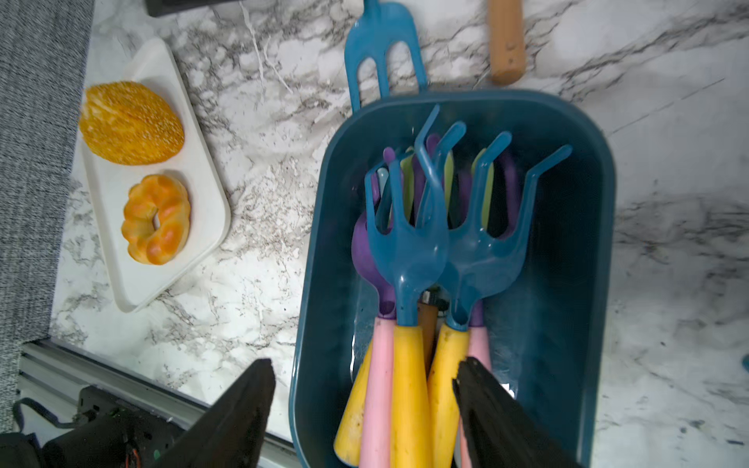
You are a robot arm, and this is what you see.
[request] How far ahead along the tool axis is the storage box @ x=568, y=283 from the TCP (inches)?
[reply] About 2.4 inches, forward only.
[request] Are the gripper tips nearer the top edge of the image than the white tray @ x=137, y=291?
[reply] No.
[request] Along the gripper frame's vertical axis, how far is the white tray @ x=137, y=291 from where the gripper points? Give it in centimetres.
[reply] The gripper should go 14.4 centimetres down.
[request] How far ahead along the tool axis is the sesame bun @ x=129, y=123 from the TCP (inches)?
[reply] About 10.7 inches, forward only.
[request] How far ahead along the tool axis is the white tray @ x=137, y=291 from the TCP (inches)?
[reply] About 8.5 inches, forward only.
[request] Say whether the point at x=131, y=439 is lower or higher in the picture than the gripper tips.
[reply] The point at x=131, y=439 is lower in the picture.
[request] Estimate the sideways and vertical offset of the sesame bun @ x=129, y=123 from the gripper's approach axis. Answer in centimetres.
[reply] You'd move 28.8 centimetres left and 5.1 centimetres up.
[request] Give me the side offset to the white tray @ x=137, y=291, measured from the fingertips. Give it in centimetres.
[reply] Maybe 31.1 centimetres left.
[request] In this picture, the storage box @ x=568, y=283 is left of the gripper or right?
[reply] Right, judging by the image.
